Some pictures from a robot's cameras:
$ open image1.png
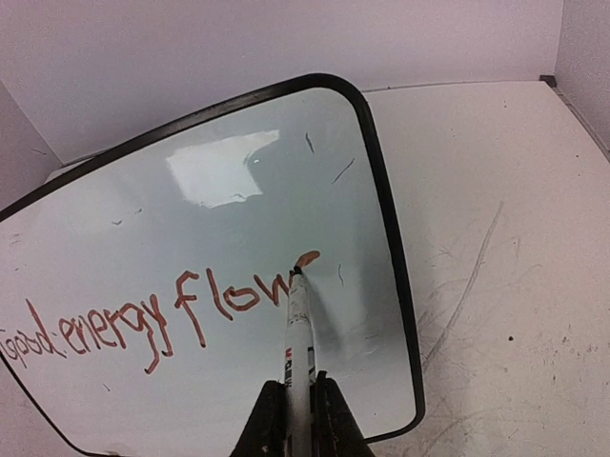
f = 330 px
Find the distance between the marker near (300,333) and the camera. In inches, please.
4.4 inches

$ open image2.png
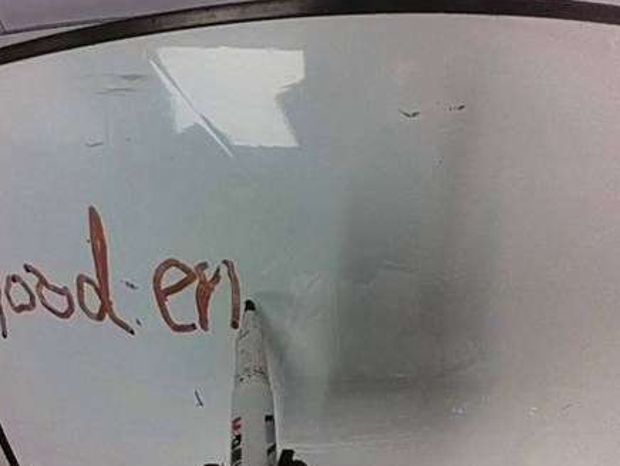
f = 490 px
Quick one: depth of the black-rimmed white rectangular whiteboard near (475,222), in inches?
5.4 inches

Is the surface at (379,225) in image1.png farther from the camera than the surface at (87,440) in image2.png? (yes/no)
no

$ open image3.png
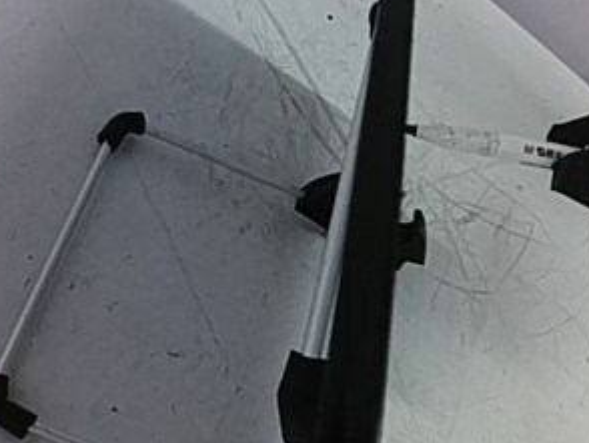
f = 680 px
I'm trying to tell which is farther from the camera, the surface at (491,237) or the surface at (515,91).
the surface at (515,91)

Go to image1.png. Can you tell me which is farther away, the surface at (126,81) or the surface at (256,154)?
the surface at (126,81)

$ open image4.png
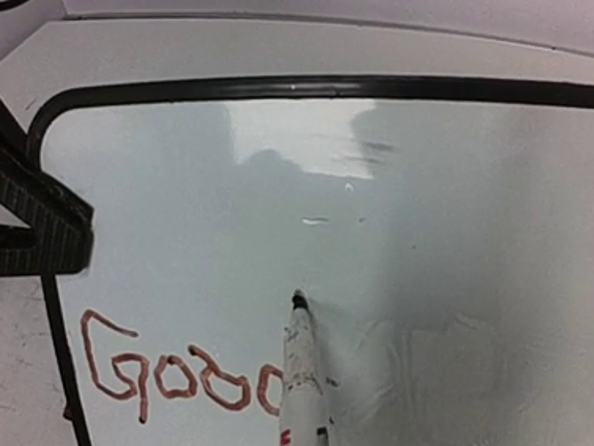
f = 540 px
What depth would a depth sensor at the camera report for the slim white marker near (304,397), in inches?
4.4 inches

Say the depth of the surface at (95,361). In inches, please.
6.4 inches

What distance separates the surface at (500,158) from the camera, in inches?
4.8 inches

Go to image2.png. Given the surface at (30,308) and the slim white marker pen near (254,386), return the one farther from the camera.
the surface at (30,308)

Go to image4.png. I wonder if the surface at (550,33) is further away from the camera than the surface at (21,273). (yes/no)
yes

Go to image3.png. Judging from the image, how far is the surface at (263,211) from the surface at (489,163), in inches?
7.7 inches

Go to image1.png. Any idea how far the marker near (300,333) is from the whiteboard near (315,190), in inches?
2.2 inches

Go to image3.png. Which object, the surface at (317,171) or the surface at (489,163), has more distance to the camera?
the surface at (489,163)

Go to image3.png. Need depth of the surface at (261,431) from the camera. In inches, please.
10.8 inches

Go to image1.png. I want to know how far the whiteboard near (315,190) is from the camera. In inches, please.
5.1 inches

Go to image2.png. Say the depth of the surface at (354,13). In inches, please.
4.7 inches

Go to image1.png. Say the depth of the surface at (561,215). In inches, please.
10.1 inches

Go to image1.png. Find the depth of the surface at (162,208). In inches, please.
5.3 inches

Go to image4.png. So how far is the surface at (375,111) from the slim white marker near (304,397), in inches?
2.6 inches

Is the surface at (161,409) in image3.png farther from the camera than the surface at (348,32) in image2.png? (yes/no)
yes

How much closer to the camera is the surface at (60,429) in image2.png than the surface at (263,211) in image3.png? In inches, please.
6.4 inches

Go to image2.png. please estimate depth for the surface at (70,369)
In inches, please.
6.5 inches

